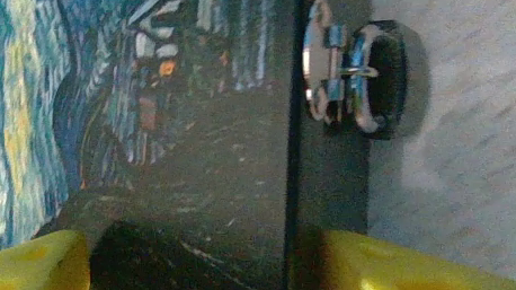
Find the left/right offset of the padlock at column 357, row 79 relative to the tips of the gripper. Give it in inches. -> About 1.4 inches right.
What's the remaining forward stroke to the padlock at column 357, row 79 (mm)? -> Approximately 26 millimetres.
